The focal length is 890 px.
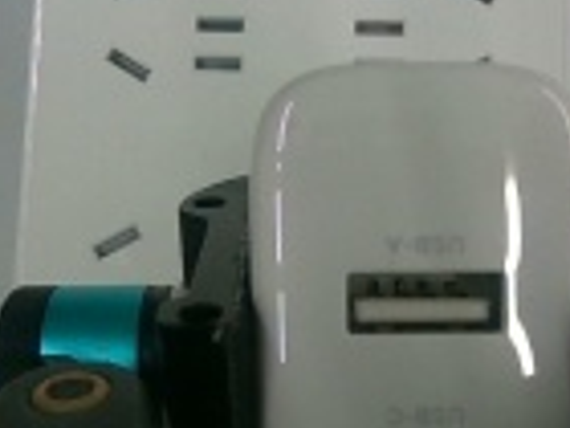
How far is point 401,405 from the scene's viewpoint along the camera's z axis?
89 millimetres

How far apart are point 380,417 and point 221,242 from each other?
0.088 feet

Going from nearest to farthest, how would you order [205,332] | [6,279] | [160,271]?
[205,332] < [160,271] < [6,279]

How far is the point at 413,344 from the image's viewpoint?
8.9 cm

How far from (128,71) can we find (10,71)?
0.04m

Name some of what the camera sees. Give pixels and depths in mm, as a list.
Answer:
- charger [417, 352]: 89 mm

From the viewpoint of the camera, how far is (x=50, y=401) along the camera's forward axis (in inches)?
2.95

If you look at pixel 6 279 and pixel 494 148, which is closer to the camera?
pixel 494 148

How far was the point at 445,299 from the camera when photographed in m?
0.09

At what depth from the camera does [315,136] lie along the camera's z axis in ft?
0.30

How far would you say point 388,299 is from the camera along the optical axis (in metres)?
0.09

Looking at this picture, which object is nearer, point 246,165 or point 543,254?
point 543,254

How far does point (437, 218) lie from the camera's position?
8.9cm

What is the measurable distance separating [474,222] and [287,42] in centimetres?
6.3

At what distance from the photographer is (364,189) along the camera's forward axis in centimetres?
9.1

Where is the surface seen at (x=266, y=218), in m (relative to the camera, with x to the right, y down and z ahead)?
(-0.002, 0.001, 0.092)

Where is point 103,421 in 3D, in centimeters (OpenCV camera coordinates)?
(-1.5, 1.7, 7.2)
